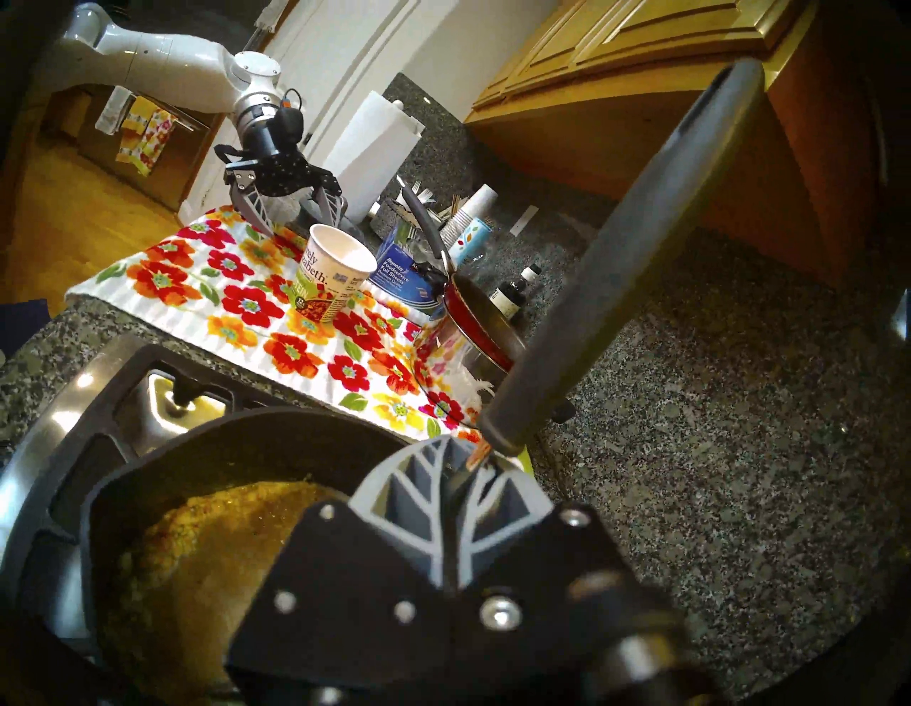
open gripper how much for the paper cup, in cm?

Around 7.1 cm

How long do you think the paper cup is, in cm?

Around 11.5 cm

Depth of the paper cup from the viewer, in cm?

Around 37.9 cm

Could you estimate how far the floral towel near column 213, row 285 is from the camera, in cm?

Around 34.2 cm

